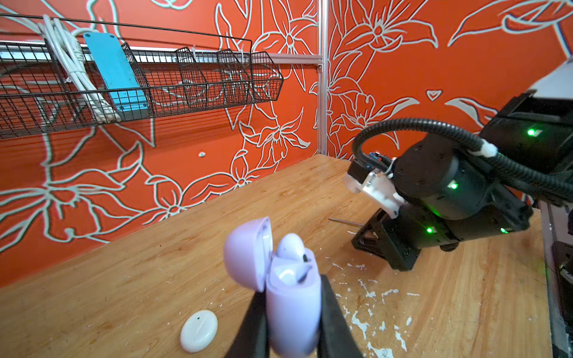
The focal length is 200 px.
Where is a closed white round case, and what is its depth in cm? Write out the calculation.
Pixel: (199, 331)
Opposite edges: (186, 321), (212, 341)
Span in pixels = √((212 - 186)² + (341 - 321)²) = 33 px
Real span ≈ 4.7 cm
Depth = focal length · real span / span in pixels = 200 · 4.7 / 33 = 28.5 cm
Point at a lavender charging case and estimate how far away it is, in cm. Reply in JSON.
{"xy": [292, 319], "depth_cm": 6.6}
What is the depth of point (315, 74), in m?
0.901
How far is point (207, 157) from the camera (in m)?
0.651
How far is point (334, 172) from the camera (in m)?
0.775
